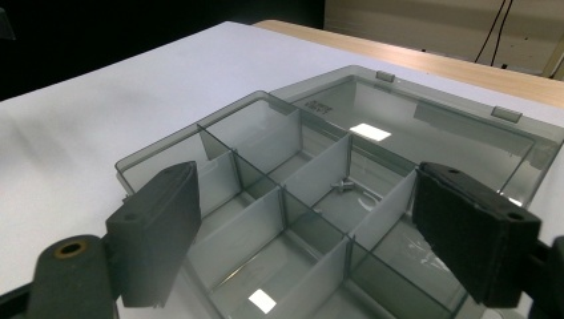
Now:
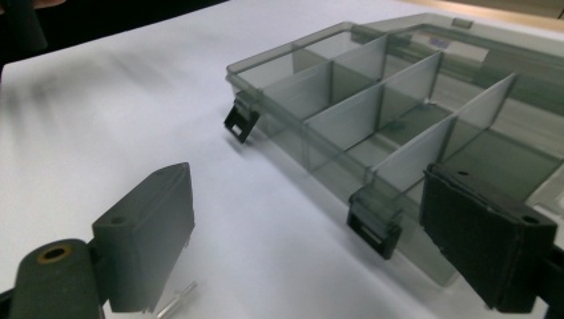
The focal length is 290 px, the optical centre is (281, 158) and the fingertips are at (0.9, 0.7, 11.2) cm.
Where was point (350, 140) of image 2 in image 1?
[256, 245]
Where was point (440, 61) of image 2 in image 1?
[351, 143]
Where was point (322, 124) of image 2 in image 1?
[218, 240]
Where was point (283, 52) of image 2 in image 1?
[188, 133]
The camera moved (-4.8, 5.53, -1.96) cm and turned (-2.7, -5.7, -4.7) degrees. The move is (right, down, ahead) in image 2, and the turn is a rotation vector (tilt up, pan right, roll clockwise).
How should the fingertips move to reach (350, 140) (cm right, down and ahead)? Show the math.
Match in image 1: (256, 245)
Lens distortion: small
Without the rotation = (256, 245) rotated by (2.7, 5.7, 4.7) degrees = (279, 229)
Shift in y = 229 − 140 = 89 px
Pixels from centre = 229 − 158 = 71 px
Depth = (focal length × move down − pixels from centre × move ahead) ÷ shift = (290 × 5.53 − 71 × (-1.96)) ÷ 89 = (1603.7 − (-139.16)) ÷ 89 = 1742.86 ÷ 89 = 19.6 cm
Right of the camera = (x − centre x) × depth ÷ focal length = (350 − 281) × 19.6 ÷ 290 = 4.7 cm
Down from the camera = (y − centre y) × depth ÷ focal length = (140 − 158) × 19.6 ÷ 290 = -1.2 cm
Offset = (right, down, depth) − fingertips = (4.7, -1.2, 19.6) − (0.9, 0.7, 11.2) = (3.8, -1.9, 8.4) cm
Between the fingers? no
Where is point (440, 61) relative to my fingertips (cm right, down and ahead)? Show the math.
Match in image 1: (351, 143)
Lens distortion: small
Without the rotation = (351, 143) rotated by (2.7, 5.7, 4.7) degrees = (384, 136)
Shift in y = 136 − 61 = 75 px
Pixels from centre = 136 − 158 = -22 px
Depth = (focal length × move down − pixels from centre × move ahead) ÷ shift = (290 × 5.53 − (-22) × (-1.96)) ÷ 75 = (1603.7 − 43.12) ÷ 75 = 1560.58 ÷ 75 = 20.8 cm
Right of the camera = (x − centre x) × depth ÷ focal length = (440 − 281) × 20.8 ÷ 290 = 11.4 cm
Down from the camera = (y − centre y) × depth ÷ focal length = (61 − 158) × 20.8 ÷ 290 = -7.0 cm
Offset = (right, down, depth) − fingertips = (11.4, -7.0, 20.8) − (0.9, 0.7, 11.2) = (10.5, -7.7, 9.6) cm
Between the fingers? no
